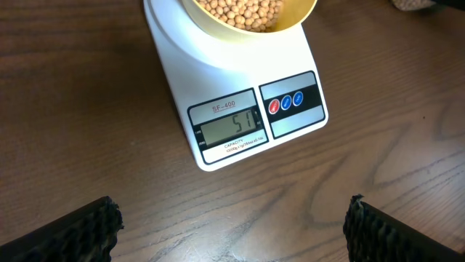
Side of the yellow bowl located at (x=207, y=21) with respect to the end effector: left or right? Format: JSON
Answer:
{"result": "left"}
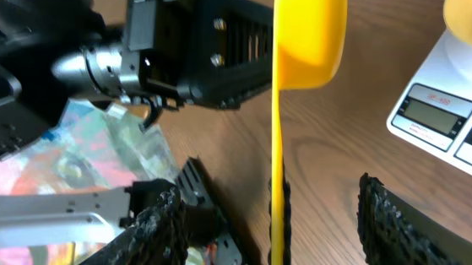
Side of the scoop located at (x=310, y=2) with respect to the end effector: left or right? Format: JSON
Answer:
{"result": "right"}
